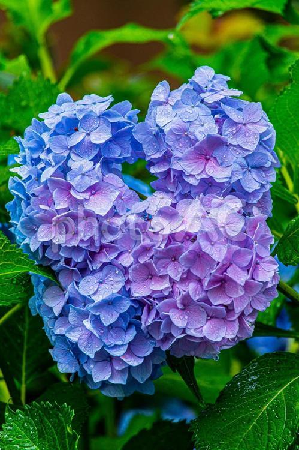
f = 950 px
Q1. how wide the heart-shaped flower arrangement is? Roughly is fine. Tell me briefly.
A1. Roughly 6 in.

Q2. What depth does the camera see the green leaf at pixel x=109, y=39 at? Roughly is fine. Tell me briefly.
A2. Estimated at 33 in.

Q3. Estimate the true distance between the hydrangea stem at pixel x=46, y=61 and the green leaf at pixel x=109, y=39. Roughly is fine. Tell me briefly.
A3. Around 4 in, point to point.

